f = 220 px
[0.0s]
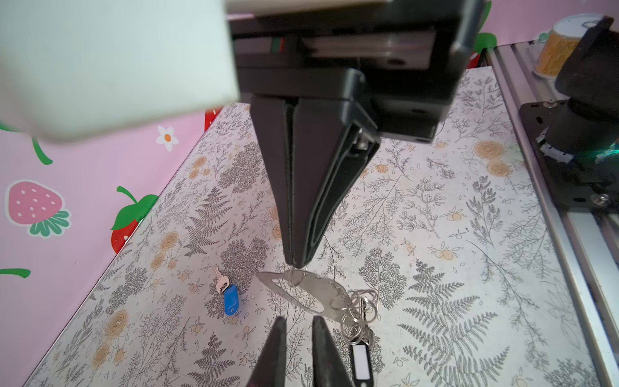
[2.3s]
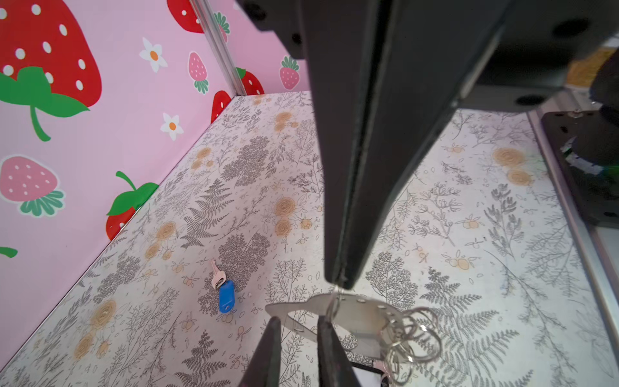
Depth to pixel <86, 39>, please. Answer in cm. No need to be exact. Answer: 40 centimeters
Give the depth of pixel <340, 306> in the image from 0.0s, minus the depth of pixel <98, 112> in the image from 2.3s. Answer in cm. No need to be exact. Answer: -15 centimeters
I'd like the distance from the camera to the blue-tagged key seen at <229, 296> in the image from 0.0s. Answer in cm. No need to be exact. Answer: 32 centimeters
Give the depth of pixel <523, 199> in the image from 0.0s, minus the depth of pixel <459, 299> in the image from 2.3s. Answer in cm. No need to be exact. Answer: 5 centimeters
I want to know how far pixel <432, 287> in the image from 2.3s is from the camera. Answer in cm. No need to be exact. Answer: 25 centimeters
